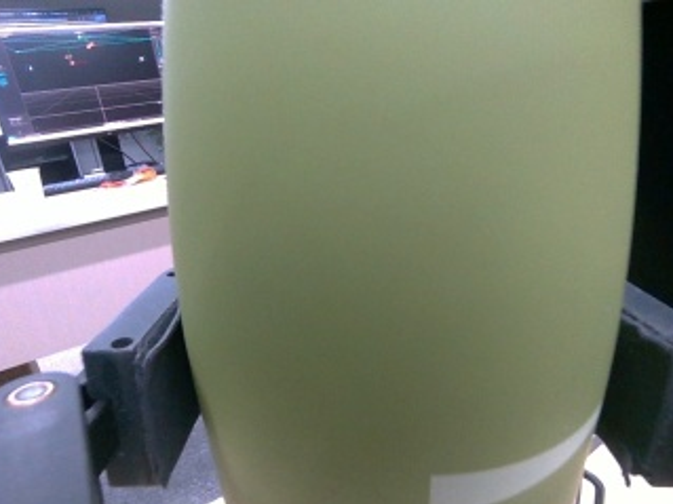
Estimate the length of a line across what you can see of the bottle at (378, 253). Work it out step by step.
Real span ≈ 6.2 cm
Edges: (174, 253), (627, 253)
Span in the image = 627 - 174 = 453 px
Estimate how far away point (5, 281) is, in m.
1.218
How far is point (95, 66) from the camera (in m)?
1.549
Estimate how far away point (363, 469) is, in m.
0.062
